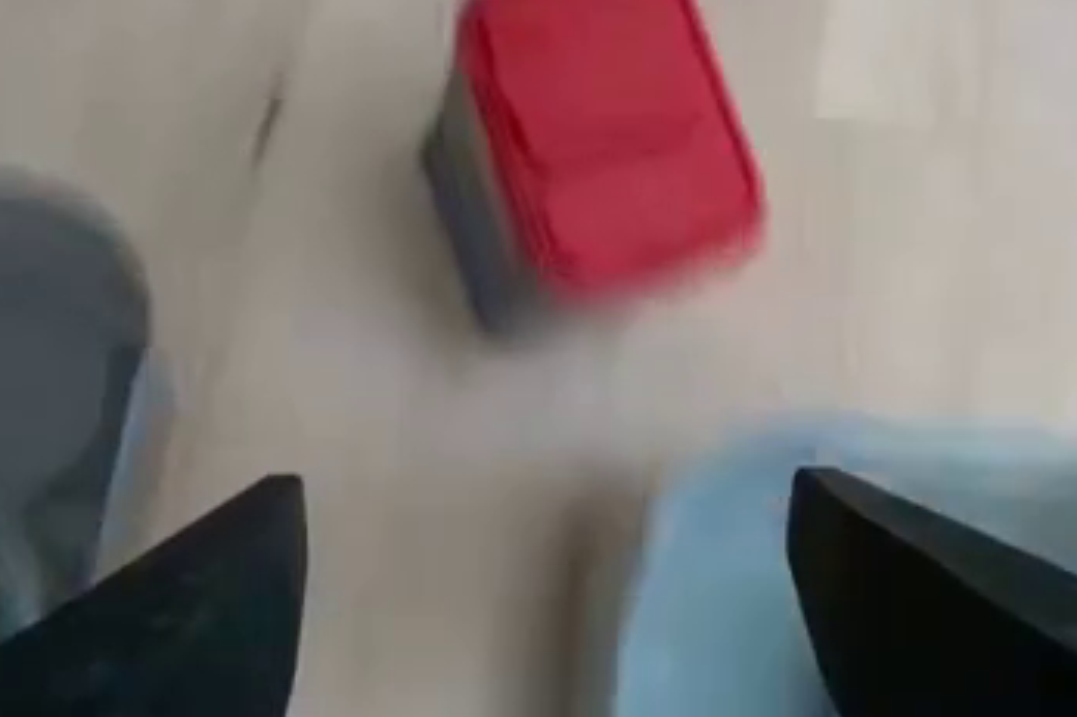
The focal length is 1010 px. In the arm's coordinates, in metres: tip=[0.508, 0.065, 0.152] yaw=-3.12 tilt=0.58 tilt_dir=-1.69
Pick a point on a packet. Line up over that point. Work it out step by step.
Packet: pixel (600, 128)
Spot straight below the gripper: (430, 558)
Gap right in the image ≈ 0.020 m
Gap up in the image ≈ 0.069 m
Image right, in the arm's axes = (cos(yaw), sin(yaw)) = (cos(-3.12), sin(-3.12)) = (-1.000, -0.022)
Image up, in the arm's axes = (-sin(yaw), cos(yaw)) = (0.022, -1.000)
Move = gap right · image right + gap up · image up = 0.020 · (-1.000, -0.022) + 0.069 · (0.022, -1.000) = (-0.018, -0.069) m
Goal = tip + move = (0.508, 0.065) + (-0.018, -0.069) = (0.490, -0.004) m
Distance to move = √((-0.018)² + (-0.069)²) = 0.071 m
Already lined up (within 0.02 m)? 0.071 ≥ 0.02, so no
